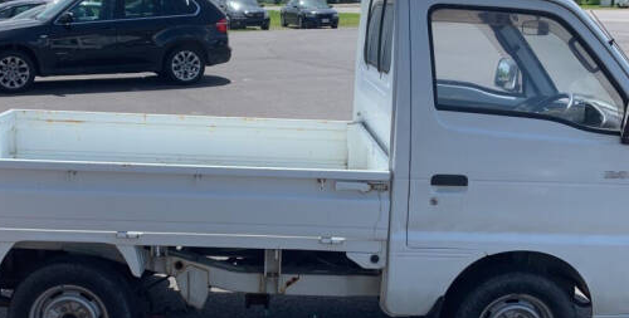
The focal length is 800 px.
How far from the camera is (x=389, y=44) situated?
4336 mm

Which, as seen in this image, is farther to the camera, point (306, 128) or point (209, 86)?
point (209, 86)

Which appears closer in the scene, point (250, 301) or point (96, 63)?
point (250, 301)

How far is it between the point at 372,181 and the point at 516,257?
0.92 metres

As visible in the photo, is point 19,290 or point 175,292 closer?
point 19,290

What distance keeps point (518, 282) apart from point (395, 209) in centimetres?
74

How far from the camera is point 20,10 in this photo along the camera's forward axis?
813 inches

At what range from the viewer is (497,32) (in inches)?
166

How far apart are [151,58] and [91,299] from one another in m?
11.2

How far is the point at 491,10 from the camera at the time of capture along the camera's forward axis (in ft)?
13.1

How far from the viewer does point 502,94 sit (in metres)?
4.11

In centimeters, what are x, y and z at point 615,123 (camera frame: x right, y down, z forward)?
(148, -17, 404)

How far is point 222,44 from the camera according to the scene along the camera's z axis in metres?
15.3

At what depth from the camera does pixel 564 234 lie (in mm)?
3977

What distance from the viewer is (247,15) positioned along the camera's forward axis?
1479 inches

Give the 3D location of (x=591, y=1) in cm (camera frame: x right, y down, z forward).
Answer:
(2256, -1281, 6678)

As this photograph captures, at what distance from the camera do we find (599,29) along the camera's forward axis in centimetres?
399

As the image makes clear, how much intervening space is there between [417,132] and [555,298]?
1.10 meters

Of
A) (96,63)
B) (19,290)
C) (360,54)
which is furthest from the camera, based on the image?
(96,63)

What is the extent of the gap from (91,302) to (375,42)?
217 centimetres

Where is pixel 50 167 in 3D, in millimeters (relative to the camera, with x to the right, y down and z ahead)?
(-1221, 41, 3675)

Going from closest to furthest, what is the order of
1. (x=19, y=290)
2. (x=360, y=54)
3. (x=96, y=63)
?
(x=19, y=290) → (x=360, y=54) → (x=96, y=63)

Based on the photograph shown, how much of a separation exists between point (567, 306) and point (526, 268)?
0.88 feet
